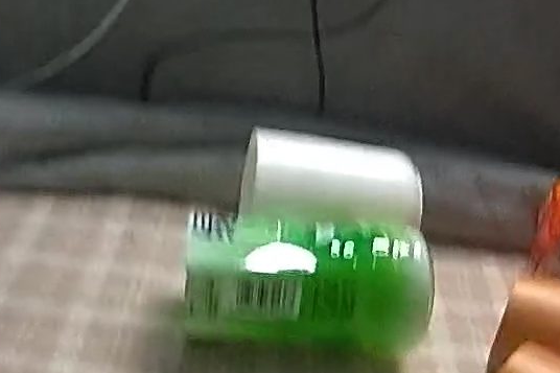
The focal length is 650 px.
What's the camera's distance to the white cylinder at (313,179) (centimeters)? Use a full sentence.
Relative to the camera, the white cylinder at (313,179) sits at a depth of 33.6 centimeters.
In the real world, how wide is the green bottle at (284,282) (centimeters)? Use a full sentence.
In reality, the green bottle at (284,282) is 5.6 centimeters wide.
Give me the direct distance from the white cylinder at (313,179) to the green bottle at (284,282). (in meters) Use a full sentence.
Taking depth into account, the white cylinder at (313,179) and the green bottle at (284,282) are 0.073 meters apart.
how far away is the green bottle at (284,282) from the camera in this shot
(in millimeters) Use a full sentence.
The range from the camera to the green bottle at (284,282) is 288 millimeters.
